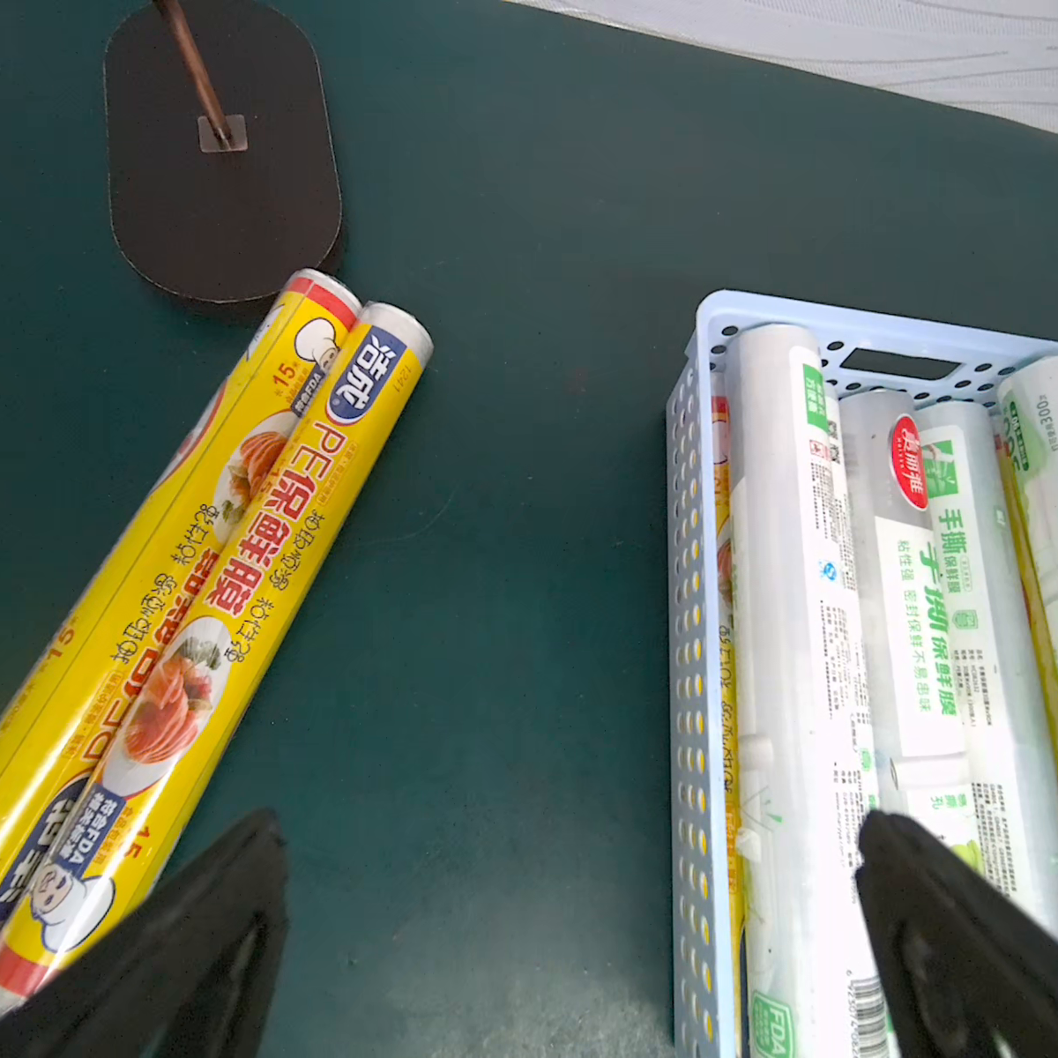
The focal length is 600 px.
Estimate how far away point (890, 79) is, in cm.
49.3
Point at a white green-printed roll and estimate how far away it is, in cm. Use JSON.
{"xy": [1022, 839], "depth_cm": 27.4}
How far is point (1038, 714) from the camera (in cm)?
29.5
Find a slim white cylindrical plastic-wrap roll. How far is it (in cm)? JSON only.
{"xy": [804, 725], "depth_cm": 23.4}
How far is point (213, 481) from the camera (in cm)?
27.0
